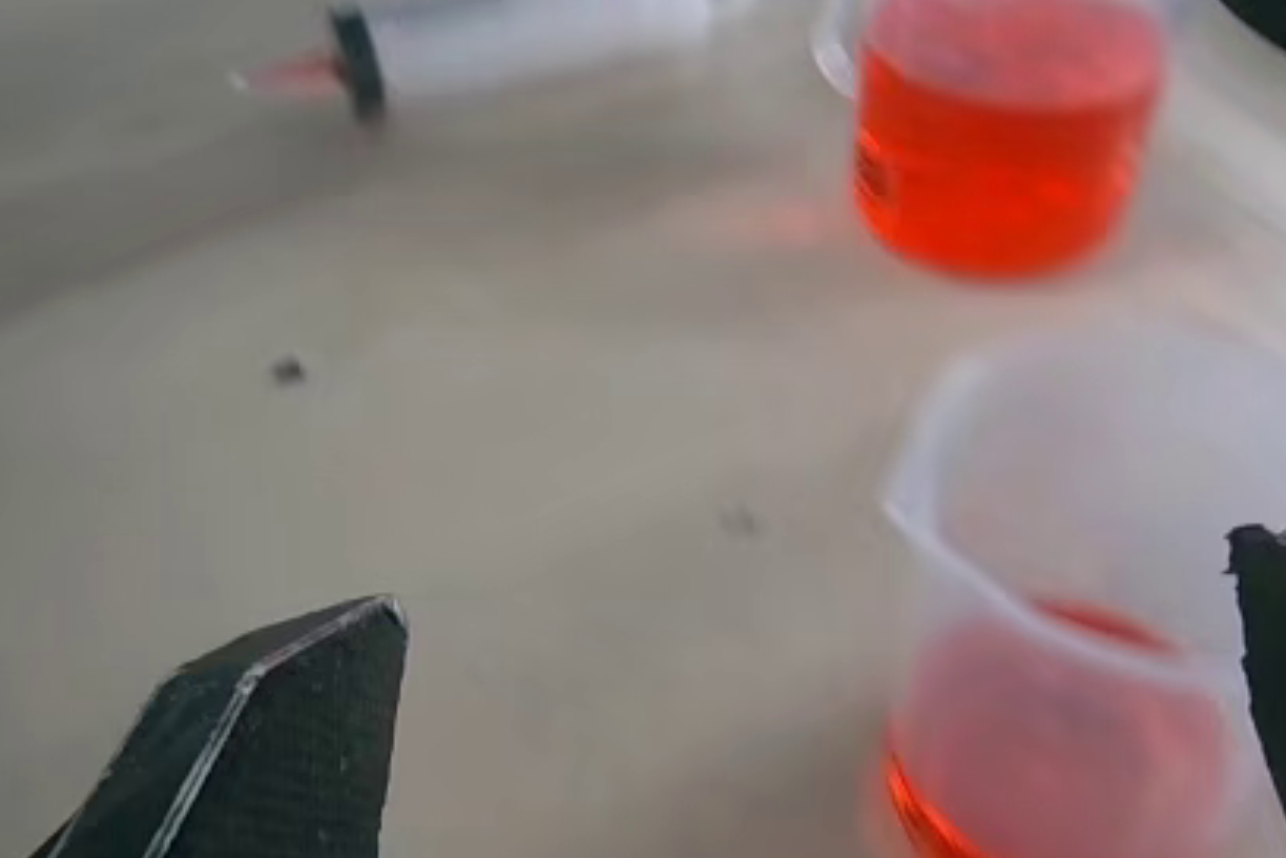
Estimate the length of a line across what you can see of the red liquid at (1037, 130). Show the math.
Actual size ~ 7.5 cm
Opposite edges: (863, 113), (1142, 141)
Size in the image = sqrt((1142 - 863)**2 + (141 - 113)**2) = 280 px
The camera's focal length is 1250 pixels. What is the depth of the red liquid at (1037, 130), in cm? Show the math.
Depth = focal length * actual size / size in the image = 1250 * 7.5 / 280 = 33.5 cm
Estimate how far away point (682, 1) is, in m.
0.434
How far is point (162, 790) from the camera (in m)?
0.068
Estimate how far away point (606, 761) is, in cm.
24.2
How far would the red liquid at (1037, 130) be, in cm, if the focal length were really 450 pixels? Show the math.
Depth = focal length * actual size / size in the image = 450 * 7.5 / 280 = 12.1 cm
